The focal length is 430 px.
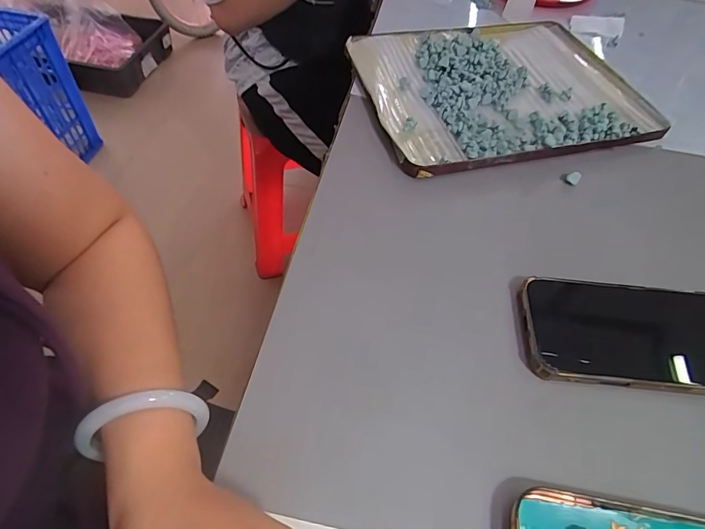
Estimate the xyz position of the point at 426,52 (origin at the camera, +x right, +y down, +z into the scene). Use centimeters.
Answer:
(8.6, -24.8, 50.0)

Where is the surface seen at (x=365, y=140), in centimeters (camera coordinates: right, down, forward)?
(1.3, -12.3, 42.2)

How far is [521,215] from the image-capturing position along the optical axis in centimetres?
40.8

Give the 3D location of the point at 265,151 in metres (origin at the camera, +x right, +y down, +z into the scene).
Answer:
(-0.190, -0.247, 0.938)

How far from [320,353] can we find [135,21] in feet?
6.981

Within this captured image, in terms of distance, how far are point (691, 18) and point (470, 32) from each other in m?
0.382

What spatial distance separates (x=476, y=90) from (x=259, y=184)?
64.4 centimetres

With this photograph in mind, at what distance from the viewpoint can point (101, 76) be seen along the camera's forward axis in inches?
69.58

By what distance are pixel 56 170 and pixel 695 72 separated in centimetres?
87.7

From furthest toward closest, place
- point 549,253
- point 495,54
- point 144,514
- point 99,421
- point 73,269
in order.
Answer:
1. point 495,54
2. point 549,253
3. point 73,269
4. point 99,421
5. point 144,514

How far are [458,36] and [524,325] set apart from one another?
38.0 cm

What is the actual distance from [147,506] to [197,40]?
2246mm

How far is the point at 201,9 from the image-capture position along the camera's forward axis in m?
1.934

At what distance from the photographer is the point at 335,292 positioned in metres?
0.401

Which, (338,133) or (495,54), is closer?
(338,133)

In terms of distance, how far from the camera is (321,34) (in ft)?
2.631

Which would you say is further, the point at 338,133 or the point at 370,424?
the point at 338,133

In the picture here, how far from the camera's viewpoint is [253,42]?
0.797 metres

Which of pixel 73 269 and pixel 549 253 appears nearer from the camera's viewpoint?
pixel 73 269

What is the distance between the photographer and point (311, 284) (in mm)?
407

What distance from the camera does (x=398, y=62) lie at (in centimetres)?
49.6

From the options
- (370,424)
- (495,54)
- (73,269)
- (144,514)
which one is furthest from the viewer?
(495,54)

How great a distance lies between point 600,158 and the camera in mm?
433
